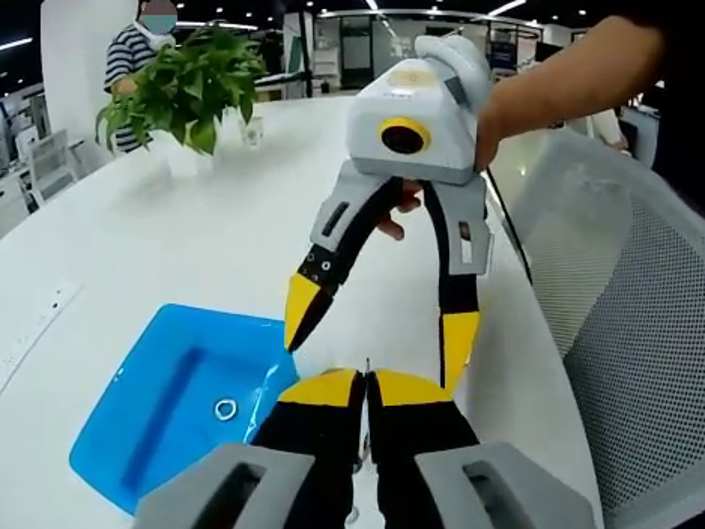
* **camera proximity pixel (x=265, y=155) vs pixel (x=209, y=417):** Pixel (x=209, y=417).
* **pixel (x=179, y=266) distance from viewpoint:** 36.9 cm.
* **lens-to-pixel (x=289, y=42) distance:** 159.2 cm.
